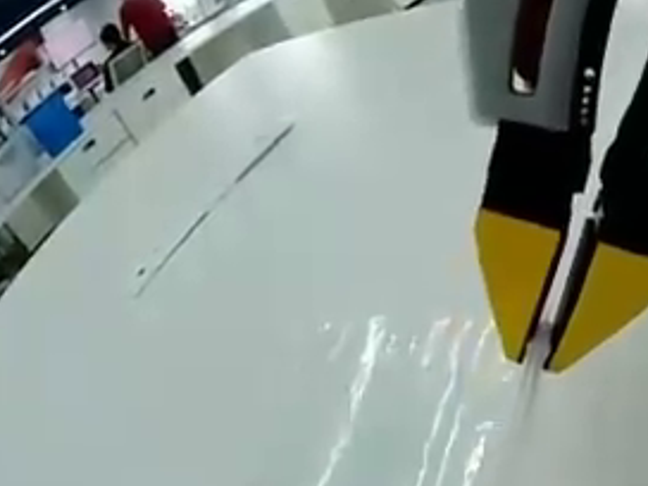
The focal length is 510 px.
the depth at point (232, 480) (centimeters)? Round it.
about 27cm
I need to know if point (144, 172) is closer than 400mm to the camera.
no
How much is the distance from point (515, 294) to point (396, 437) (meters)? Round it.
about 0.14m
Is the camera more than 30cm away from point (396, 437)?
no
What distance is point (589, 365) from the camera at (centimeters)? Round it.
about 21cm
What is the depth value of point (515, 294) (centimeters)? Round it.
about 12cm
